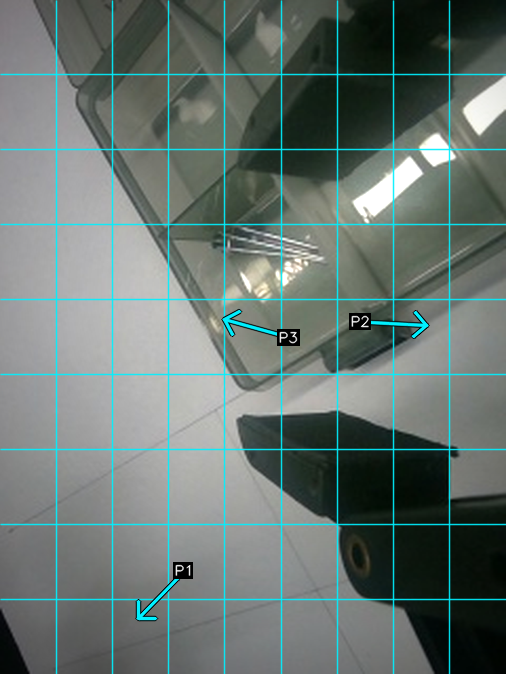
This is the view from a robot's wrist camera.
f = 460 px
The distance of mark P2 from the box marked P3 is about 0.074 m.
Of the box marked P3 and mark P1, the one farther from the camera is mark P1.
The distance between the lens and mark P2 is 0.167 m.
